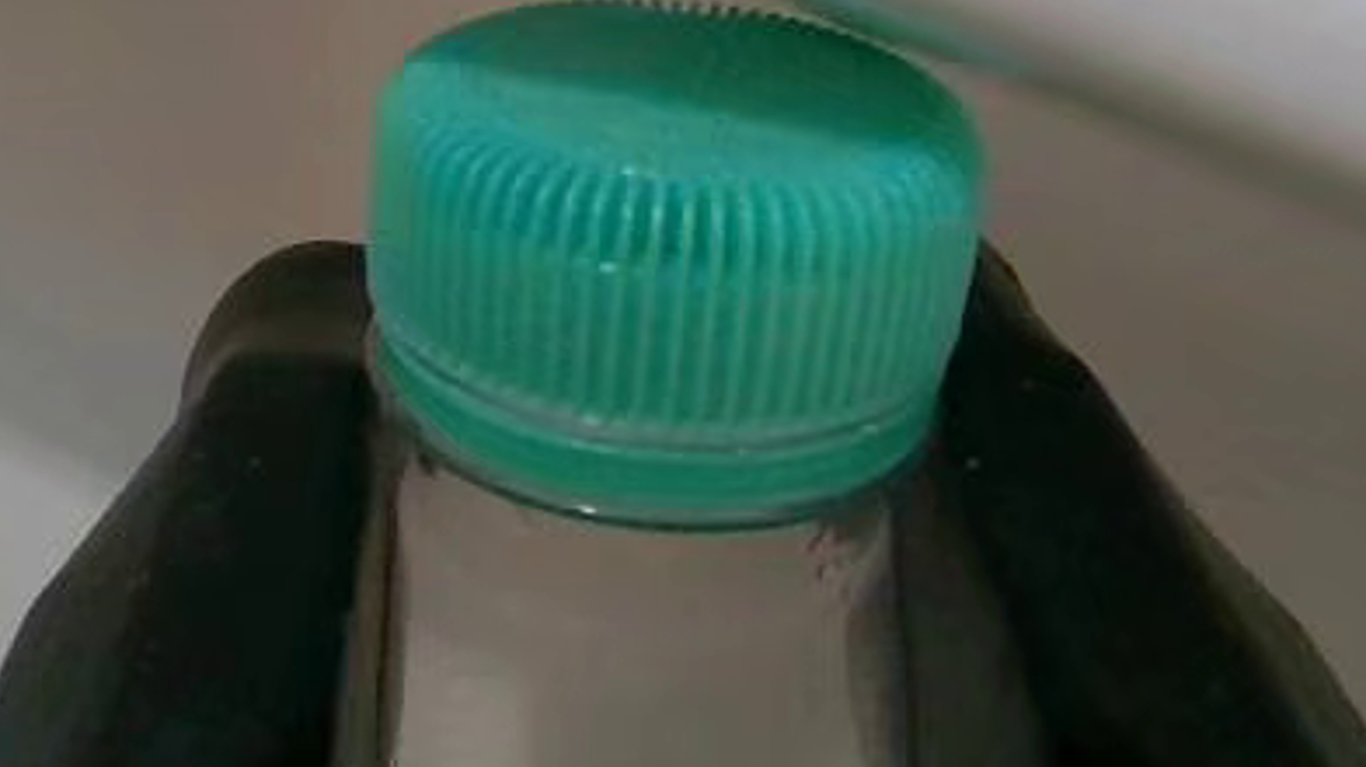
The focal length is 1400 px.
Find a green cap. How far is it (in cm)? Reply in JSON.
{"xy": [674, 238], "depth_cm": 6.0}
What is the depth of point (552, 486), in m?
0.065
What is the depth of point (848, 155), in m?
0.065
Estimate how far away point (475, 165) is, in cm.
6.4
